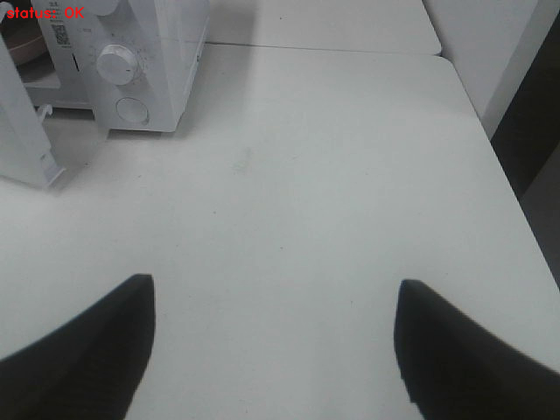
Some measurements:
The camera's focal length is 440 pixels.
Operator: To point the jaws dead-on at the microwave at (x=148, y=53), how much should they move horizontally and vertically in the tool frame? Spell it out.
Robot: left: thirteen centimetres / up: five centimetres
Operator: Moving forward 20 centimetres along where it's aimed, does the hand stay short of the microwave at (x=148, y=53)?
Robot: yes
